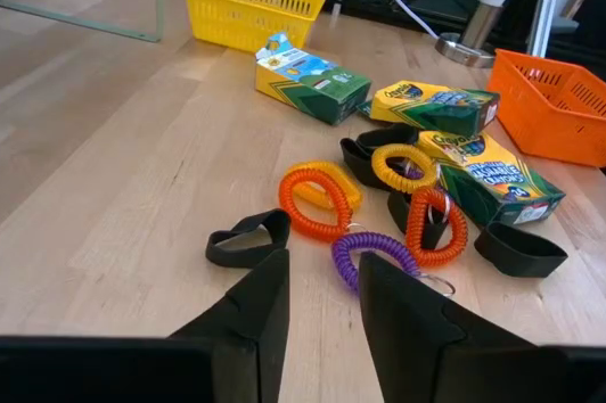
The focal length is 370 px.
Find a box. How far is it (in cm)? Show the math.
Pixel: (300, 79)
Endpoints: (256, 54), (355, 107)
Size in pixels = √((355 − 256)² + (107 − 54)²) = 112 px
Real size ≈ 13.2 cm
Distance = focal length × real size ÷ size in pixels = 370 × 13.2 ÷ 112 = 43.6 cm
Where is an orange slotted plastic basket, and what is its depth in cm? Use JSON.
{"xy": [571, 120], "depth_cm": 40.4}
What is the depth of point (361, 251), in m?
0.268
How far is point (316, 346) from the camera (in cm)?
21.8
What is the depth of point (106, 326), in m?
0.206
